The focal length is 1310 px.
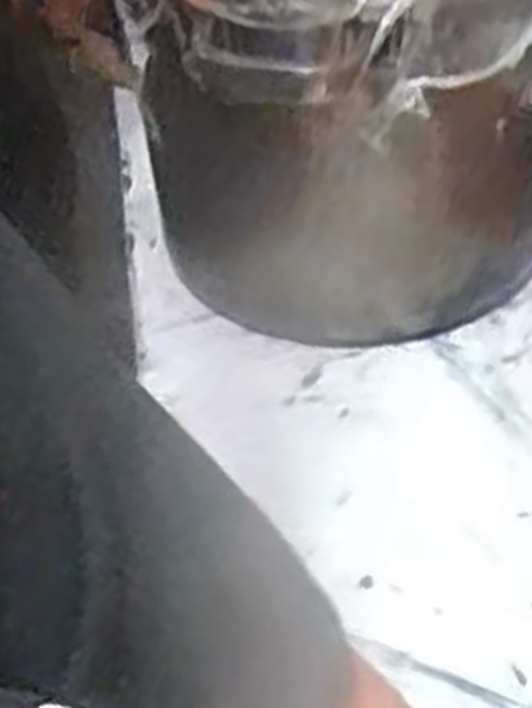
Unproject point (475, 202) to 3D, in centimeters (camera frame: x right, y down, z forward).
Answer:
(13.5, -9.7, 82.8)

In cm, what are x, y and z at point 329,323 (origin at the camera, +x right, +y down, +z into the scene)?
(4.2, -2.0, 85.0)

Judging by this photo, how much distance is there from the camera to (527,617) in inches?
26.86

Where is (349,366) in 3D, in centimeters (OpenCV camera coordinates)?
(5.6, 0.8, 85.6)

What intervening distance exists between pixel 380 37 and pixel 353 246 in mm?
163

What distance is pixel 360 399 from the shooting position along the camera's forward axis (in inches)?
33.55

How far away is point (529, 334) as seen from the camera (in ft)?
2.75

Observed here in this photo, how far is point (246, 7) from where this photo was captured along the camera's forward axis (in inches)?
27.42

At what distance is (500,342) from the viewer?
0.84 metres

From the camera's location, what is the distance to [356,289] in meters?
0.84

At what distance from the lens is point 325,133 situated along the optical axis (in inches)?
29.39

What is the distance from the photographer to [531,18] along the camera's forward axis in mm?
741

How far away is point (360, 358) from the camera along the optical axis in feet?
2.80
